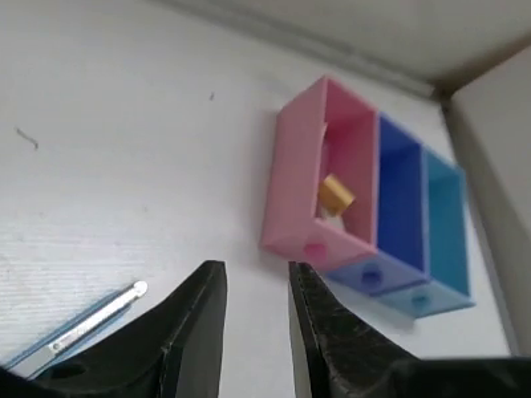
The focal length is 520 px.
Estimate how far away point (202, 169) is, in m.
0.454
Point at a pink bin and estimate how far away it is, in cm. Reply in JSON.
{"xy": [312, 137], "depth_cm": 46.8}
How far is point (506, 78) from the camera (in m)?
0.761
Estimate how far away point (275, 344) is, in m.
0.441
